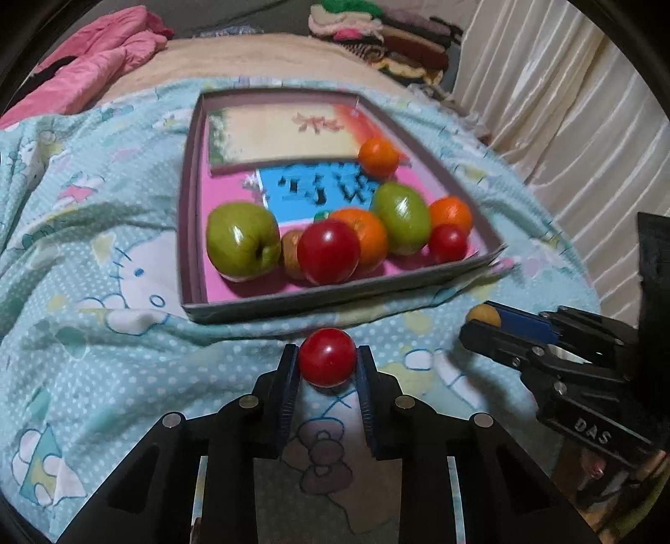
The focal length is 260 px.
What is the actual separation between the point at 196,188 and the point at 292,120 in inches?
5.59

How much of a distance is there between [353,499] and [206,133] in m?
0.316

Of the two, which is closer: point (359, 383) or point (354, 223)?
point (359, 383)

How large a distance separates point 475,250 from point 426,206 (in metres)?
0.071

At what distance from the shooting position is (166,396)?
0.291ft

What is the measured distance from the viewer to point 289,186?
0.192 metres

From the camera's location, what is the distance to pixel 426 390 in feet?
0.458

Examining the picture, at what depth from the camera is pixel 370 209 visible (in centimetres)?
16.4

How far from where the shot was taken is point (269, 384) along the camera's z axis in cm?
9.0

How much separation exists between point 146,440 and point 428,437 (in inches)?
3.26

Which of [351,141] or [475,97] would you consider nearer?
[351,141]

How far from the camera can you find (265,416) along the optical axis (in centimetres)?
7.3

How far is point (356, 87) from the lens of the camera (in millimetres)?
380

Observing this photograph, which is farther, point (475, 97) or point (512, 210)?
point (475, 97)

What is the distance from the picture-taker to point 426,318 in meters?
0.162

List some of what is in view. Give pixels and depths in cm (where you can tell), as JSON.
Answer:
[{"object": "curtain", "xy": [565, 125]}, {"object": "shallow cardboard tray", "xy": [335, 299], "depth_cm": 13.4}, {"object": "pink quilt", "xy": [92, 62]}, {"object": "small red fruit", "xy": [328, 359], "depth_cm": 10.3}, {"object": "light blue cartoon-print sheet", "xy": [84, 293]}, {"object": "small yellow-brown fruit", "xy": [485, 314], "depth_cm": 13.9}]

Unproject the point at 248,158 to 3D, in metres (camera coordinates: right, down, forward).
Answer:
(-0.068, -0.107, 0.190)

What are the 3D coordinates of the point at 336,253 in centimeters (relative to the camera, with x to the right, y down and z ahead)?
(0.3, -1.4, 11.2)
